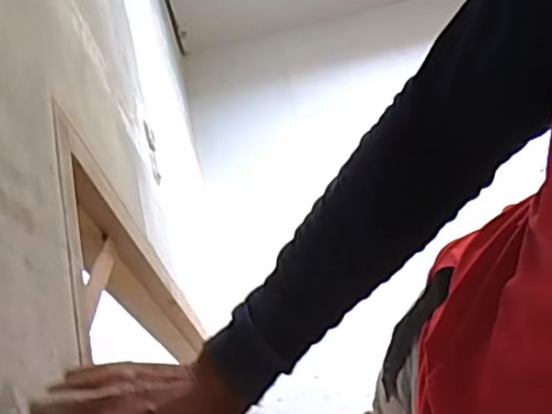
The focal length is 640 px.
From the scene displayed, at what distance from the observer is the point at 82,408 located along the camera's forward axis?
431 millimetres

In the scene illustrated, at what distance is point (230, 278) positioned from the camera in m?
2.96

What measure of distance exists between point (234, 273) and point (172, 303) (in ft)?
5.60

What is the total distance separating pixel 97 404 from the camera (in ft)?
1.43

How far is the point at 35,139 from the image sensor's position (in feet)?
2.18

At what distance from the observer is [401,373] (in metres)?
0.67

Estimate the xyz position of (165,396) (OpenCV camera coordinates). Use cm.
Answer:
(-8.0, 13.8, 45.5)

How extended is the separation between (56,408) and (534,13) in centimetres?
38.2

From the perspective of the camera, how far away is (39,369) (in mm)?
510

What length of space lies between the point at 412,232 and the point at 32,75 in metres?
0.46

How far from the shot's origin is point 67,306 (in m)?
0.61

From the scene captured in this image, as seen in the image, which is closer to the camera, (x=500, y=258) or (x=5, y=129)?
(x=500, y=258)

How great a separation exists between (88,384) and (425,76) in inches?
12.32

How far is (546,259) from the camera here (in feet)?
1.09

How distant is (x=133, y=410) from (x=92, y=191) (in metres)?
0.49

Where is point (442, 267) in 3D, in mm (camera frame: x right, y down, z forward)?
(146, 55, 556)

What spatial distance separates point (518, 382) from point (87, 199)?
0.66 metres

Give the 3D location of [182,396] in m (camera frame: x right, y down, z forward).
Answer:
(-0.068, 0.139, 0.457)

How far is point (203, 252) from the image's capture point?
9.458ft
